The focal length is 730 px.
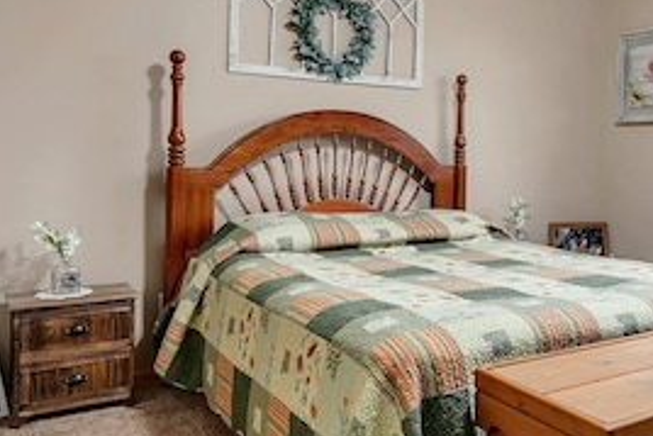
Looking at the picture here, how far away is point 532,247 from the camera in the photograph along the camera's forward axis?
324 centimetres

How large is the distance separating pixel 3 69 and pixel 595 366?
104 inches

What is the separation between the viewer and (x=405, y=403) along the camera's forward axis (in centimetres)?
165

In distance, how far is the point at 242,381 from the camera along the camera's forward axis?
254 cm

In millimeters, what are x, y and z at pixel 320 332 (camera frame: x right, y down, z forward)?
(1, 296, 2009)

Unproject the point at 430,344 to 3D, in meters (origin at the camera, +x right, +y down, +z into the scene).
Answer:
(0.25, 0.30, 1.75)

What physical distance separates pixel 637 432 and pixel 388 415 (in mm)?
549

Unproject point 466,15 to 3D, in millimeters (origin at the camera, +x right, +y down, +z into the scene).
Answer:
(795, -1150, 4018)

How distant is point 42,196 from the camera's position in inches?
132

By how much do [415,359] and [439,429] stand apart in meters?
0.17

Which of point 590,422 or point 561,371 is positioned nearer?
point 590,422

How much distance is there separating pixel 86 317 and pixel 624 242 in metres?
2.91

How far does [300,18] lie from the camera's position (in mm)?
3631

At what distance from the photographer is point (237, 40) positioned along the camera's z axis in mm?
3554

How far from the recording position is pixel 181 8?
3.47m

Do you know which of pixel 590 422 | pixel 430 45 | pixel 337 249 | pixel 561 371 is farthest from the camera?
pixel 430 45

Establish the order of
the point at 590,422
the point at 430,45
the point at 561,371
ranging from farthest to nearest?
the point at 430,45
the point at 561,371
the point at 590,422

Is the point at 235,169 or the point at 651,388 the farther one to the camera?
the point at 235,169

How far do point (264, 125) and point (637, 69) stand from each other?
2208 mm

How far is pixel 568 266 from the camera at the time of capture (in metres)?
2.68

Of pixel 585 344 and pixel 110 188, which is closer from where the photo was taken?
pixel 585 344

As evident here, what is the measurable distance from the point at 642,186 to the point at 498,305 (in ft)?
8.24

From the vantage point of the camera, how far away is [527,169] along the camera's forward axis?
4.25m
